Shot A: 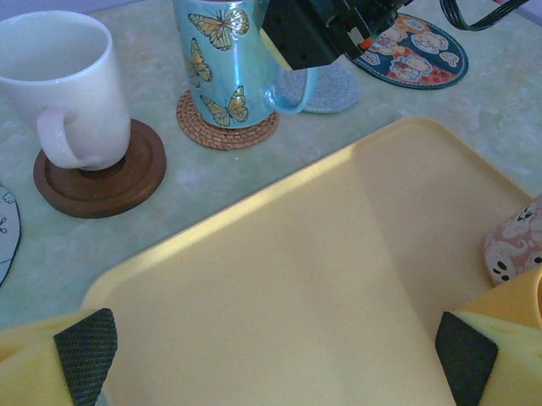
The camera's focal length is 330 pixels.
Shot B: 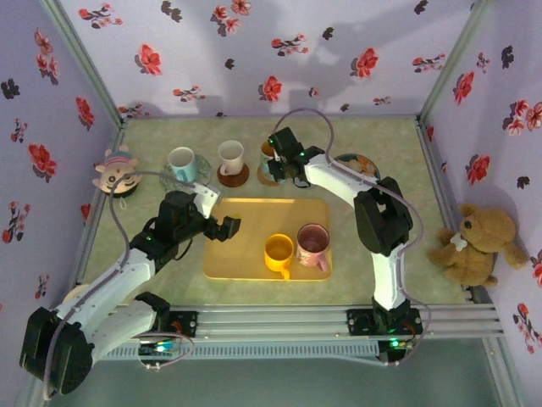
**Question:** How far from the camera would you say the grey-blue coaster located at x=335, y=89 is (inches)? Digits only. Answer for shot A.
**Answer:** 15.2

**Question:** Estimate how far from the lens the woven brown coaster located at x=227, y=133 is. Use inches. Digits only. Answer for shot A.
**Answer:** 13.1

